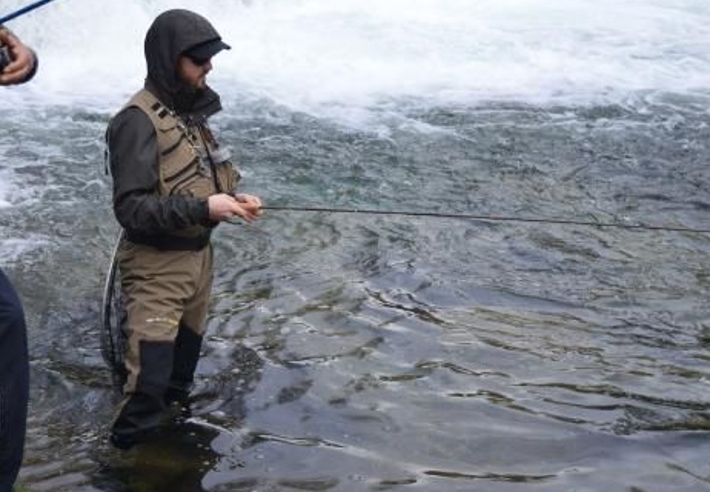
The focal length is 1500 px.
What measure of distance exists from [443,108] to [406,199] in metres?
2.48

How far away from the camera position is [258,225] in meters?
8.29

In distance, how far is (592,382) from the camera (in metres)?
6.19

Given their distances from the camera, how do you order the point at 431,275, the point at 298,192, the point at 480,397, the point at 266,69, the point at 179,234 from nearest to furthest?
1. the point at 179,234
2. the point at 480,397
3. the point at 431,275
4. the point at 298,192
5. the point at 266,69

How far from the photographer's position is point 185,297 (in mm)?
5098

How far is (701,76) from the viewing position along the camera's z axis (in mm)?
12392

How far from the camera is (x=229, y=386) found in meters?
6.02

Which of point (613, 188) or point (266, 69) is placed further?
point (266, 69)

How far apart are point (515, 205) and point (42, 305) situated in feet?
9.98

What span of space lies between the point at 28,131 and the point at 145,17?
3.71m

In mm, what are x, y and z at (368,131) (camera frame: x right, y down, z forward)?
(90, -794, 10368)

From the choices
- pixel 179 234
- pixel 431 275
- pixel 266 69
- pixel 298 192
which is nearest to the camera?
pixel 179 234

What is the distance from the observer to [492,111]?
1105 centimetres

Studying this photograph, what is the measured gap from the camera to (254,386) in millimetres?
6035

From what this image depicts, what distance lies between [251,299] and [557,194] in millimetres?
2560

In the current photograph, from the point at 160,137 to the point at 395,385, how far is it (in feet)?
5.66

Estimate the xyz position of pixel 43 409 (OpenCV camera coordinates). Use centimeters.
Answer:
(-119, 63, 574)

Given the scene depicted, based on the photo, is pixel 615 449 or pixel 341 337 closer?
pixel 615 449

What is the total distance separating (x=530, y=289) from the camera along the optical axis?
732 cm

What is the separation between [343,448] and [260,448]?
0.30 meters

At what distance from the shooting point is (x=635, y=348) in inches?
259

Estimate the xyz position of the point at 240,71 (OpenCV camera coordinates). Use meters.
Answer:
(-0.95, -1.45, 12.32)

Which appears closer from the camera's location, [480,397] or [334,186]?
[480,397]
